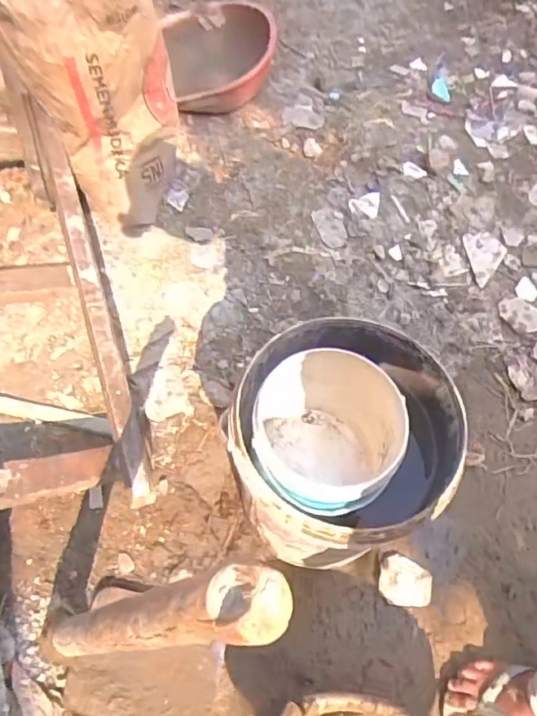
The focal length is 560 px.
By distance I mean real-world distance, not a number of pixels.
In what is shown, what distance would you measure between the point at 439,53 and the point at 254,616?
1866 mm

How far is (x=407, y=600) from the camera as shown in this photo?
94.8 centimetres

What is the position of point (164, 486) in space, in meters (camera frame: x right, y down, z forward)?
(-0.191, 0.237, 1.023)

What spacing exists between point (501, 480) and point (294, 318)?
0.529 m

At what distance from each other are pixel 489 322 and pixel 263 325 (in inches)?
19.98

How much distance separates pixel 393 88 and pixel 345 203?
482mm

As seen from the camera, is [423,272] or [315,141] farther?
[315,141]

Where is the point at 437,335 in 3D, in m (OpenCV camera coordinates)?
(0.374, -0.050, 1.230)

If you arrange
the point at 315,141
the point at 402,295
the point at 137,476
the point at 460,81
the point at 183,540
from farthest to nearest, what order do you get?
the point at 460,81, the point at 315,141, the point at 402,295, the point at 183,540, the point at 137,476

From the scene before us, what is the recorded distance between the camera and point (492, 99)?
1606 mm

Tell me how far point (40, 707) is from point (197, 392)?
0.568 meters

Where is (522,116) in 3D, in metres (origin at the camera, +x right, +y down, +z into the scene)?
(0.727, -0.689, 1.593)

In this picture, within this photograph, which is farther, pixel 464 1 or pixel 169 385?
pixel 464 1

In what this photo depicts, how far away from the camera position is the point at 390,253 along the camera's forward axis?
4.335ft

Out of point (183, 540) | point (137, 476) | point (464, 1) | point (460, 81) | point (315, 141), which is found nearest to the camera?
point (137, 476)

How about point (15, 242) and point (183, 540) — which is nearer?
point (183, 540)

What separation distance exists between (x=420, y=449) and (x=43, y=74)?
962 millimetres

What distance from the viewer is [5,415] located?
1059mm

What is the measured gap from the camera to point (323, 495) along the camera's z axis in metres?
0.622

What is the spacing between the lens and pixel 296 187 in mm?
1412

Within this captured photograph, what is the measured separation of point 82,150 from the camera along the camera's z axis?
3.884 ft

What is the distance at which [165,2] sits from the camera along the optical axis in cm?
175.8

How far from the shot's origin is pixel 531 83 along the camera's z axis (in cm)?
167.6
